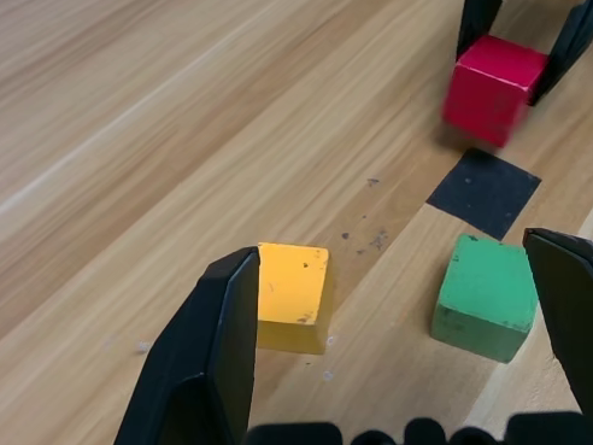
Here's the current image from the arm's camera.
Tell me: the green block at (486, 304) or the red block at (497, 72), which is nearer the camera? green block
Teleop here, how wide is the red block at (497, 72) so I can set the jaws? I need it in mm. 41
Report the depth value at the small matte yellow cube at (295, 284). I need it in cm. 21.9
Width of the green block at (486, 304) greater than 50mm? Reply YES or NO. NO.
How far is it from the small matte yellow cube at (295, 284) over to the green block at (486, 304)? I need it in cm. 8.5
